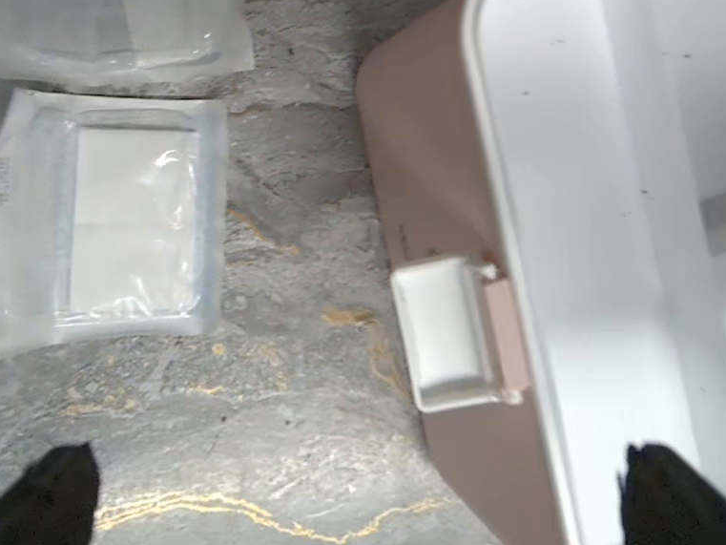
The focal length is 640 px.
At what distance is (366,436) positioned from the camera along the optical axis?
0.332 meters

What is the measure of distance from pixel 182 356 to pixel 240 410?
0.117ft

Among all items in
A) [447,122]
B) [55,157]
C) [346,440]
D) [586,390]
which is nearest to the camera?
[447,122]

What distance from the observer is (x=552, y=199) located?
9.15 inches

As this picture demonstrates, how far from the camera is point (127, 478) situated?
0.985ft

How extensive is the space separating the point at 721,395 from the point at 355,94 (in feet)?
0.635

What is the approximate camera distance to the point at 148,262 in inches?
11.17

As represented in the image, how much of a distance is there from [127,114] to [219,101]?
41mm

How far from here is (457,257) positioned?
21.6cm

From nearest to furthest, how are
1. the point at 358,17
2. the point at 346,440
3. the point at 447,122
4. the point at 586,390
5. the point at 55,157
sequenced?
the point at 447,122, the point at 586,390, the point at 55,157, the point at 358,17, the point at 346,440

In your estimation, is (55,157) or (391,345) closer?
(55,157)

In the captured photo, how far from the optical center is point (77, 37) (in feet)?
0.868

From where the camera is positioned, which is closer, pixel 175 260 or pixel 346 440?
pixel 175 260

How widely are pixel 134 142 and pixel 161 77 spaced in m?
0.030

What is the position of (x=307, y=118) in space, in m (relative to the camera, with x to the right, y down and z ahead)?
(-0.027, -0.071, 0.305)

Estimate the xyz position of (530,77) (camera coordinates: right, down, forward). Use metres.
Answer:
(0.061, -0.067, 0.223)

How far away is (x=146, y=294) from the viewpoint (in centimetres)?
28.6

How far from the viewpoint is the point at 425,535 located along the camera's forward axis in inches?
13.67

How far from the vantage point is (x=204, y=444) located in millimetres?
309

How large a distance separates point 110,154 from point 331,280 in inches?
4.54

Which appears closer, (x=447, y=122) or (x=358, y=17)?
(x=447, y=122)

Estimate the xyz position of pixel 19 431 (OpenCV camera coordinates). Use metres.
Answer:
(-0.142, 0.058, 0.284)

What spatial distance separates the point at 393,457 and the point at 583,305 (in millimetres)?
136
